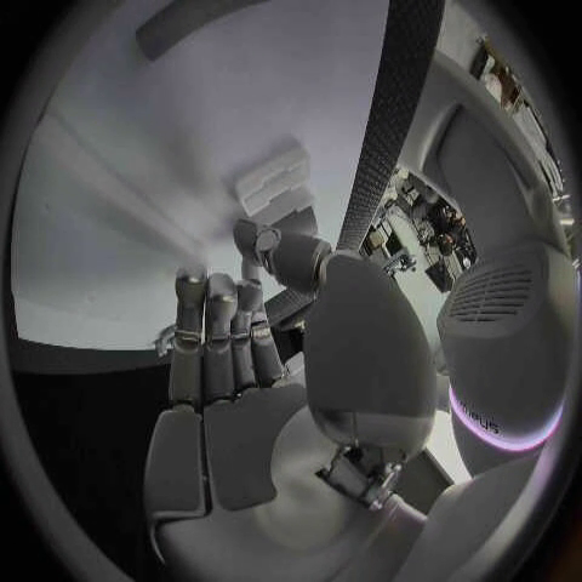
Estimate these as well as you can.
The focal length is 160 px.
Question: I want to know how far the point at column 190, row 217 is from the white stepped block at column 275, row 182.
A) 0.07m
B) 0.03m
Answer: A

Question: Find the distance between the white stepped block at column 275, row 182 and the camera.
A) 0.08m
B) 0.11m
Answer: B

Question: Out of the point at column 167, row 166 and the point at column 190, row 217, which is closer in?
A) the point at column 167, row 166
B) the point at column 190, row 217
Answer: A

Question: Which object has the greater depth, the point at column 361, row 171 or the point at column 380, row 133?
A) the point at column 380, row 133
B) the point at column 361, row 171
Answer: B

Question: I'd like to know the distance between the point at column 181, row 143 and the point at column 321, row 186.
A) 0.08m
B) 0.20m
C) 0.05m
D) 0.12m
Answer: D

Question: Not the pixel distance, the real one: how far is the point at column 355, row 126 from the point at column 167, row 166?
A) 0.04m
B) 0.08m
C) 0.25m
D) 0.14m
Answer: D

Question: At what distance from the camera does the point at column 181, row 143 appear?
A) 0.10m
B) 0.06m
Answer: B

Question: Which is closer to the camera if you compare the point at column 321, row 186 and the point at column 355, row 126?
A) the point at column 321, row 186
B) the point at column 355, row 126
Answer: B

